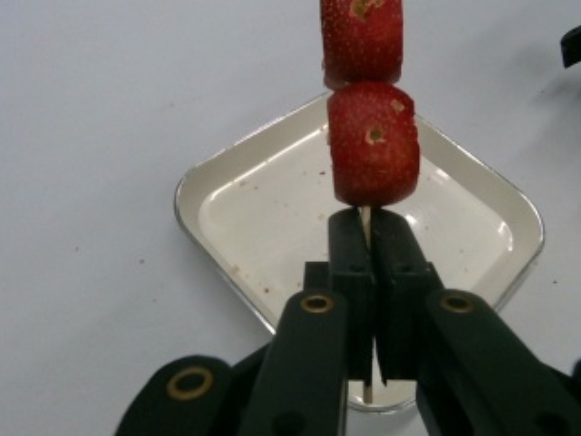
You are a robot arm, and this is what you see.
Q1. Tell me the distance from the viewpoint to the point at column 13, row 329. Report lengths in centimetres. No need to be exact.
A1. 18 cm from the camera.

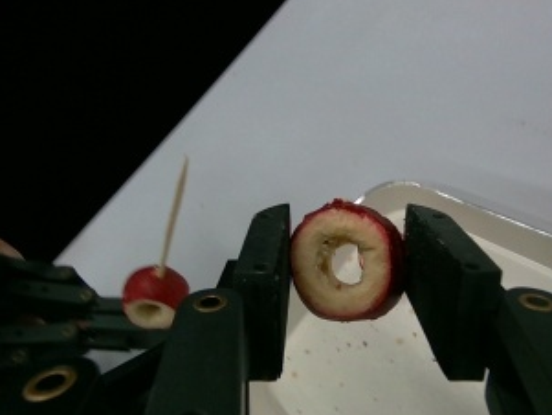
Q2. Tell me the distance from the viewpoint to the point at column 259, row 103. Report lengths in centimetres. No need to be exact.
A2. 42 cm from the camera.

